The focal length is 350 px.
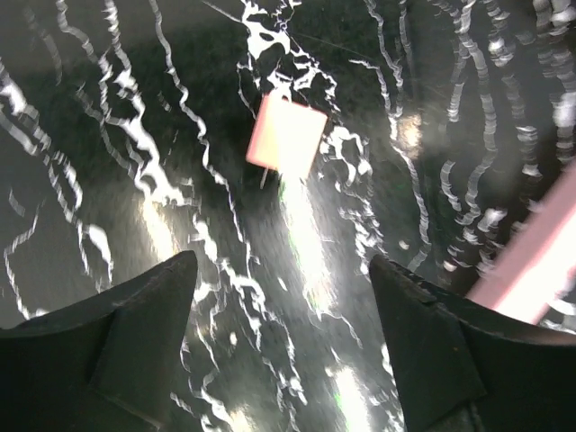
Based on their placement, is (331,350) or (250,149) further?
(331,350)

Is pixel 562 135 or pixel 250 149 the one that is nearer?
pixel 250 149

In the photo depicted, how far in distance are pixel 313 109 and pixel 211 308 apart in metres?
0.167

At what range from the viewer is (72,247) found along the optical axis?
23.8 cm

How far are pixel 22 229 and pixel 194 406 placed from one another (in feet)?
0.657

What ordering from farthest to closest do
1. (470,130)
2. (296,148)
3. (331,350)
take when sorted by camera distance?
(331,350), (470,130), (296,148)

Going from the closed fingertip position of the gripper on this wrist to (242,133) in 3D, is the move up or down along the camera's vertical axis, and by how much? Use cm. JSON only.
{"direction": "up", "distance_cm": 7.8}

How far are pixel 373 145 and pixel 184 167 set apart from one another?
136 millimetres

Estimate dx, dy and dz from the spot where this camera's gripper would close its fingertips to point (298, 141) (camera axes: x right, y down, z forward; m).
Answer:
(0.008, -0.068, 0.071)

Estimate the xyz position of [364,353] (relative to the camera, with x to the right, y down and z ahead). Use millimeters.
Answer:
(24, 44, 114)

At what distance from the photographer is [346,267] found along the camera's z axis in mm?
280

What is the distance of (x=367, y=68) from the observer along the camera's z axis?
244mm

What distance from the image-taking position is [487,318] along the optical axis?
7.9 cm

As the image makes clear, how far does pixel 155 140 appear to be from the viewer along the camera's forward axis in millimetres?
231

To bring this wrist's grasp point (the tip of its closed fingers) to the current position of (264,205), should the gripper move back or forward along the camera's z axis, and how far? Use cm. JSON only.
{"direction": "forward", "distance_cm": 10.5}

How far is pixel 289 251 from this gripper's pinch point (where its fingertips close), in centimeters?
11.8

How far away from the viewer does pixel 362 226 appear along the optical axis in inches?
10.74

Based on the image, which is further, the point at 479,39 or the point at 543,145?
the point at 543,145

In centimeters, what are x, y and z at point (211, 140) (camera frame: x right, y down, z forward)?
(-5.2, -5.3, 23.7)

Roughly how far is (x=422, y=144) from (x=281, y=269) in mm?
144

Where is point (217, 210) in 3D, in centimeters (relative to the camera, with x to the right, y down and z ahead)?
(-5.1, -0.7, 24.9)

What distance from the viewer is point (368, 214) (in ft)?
0.890

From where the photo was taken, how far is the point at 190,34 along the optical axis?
219 millimetres

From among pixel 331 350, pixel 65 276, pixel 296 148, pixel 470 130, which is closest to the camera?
pixel 296 148

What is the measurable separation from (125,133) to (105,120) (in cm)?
1.4

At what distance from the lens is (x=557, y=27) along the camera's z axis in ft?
0.858

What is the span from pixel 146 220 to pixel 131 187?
0.081ft
